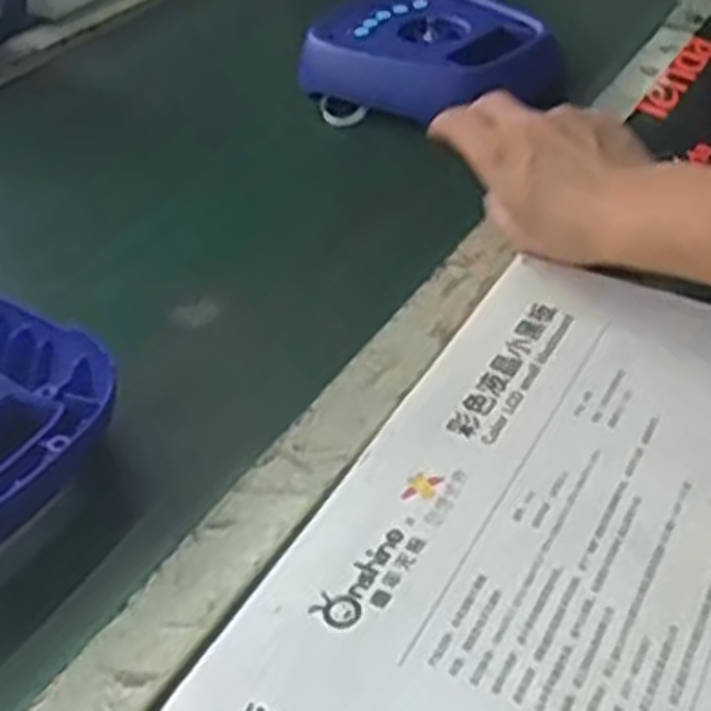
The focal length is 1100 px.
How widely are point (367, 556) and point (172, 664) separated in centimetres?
8.4

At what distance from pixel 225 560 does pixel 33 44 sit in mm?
572

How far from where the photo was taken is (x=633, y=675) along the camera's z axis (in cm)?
40.9

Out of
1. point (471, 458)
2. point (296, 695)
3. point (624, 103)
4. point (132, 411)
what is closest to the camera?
point (296, 695)

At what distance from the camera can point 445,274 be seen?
2.008 feet

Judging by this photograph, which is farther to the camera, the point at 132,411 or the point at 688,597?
the point at 132,411

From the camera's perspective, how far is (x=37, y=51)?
88.3 centimetres

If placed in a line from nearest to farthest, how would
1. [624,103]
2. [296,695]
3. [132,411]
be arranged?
1. [296,695]
2. [132,411]
3. [624,103]

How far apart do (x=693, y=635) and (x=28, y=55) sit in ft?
2.272

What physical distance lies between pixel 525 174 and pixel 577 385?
0.116m

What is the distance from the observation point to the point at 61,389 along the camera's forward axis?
523mm

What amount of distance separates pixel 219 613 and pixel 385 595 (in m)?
0.064

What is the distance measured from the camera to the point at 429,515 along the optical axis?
1.549 ft

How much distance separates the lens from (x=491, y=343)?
56.0cm

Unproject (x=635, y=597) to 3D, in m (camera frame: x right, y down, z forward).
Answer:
(0.110, 0.095, 0.433)

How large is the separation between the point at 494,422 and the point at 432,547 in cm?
8.2

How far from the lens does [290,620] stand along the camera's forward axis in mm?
434

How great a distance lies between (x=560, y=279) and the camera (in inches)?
23.44

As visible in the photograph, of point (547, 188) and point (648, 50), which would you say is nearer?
point (547, 188)

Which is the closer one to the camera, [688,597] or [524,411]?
[688,597]

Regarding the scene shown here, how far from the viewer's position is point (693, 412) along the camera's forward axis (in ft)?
1.670

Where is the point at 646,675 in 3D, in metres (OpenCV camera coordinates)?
(0.107, 0.117, 0.409)

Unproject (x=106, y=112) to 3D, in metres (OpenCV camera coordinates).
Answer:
(-0.182, -0.179, 0.818)
